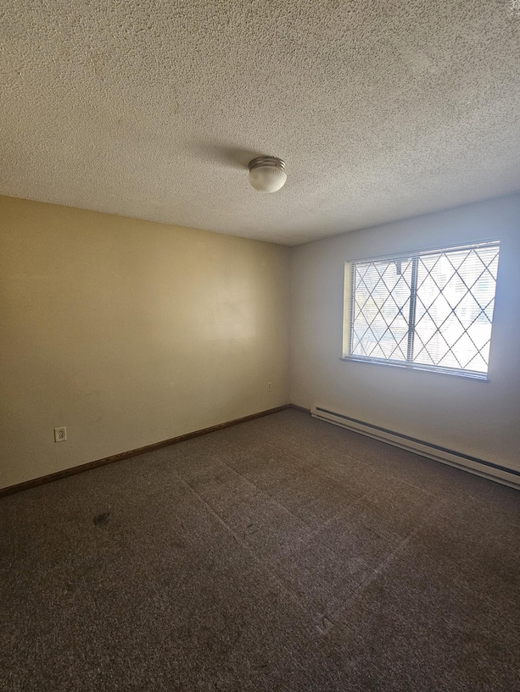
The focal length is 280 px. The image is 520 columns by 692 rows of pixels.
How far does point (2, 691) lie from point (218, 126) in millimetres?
2439

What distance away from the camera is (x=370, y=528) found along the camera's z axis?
179 cm

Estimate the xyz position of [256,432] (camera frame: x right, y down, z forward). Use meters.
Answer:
(-0.04, 1.00, 3.23)

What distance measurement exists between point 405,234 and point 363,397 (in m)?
1.74

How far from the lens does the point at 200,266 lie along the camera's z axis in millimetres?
3018

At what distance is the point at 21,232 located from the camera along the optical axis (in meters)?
2.08

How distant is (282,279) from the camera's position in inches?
150

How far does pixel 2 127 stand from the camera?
1287 millimetres

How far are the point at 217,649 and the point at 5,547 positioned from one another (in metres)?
1.44

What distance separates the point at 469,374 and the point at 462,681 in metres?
2.01

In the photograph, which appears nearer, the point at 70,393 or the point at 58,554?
the point at 58,554

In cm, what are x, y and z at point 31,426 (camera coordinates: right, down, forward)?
(-181, 64, 221)

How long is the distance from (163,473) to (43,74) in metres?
2.53

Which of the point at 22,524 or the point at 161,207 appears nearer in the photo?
the point at 22,524

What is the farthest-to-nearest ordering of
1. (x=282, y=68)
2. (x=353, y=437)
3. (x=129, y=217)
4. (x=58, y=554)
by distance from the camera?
(x=353, y=437), (x=129, y=217), (x=58, y=554), (x=282, y=68)

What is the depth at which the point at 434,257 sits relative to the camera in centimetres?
260

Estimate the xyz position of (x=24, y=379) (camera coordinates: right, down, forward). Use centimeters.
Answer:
(-184, 26, 217)

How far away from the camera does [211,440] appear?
3038 millimetres

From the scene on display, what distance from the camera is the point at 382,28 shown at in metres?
0.87

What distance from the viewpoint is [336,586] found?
141 cm

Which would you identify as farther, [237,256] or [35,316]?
[237,256]

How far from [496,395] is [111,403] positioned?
10.8 ft

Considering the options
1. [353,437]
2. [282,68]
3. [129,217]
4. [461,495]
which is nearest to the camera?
[282,68]
